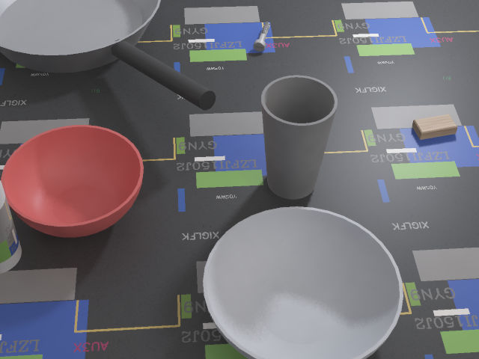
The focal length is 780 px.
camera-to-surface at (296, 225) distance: 74.3 centimetres.
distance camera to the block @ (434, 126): 87.1 centimetres.
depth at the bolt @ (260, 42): 96.7 centimetres.
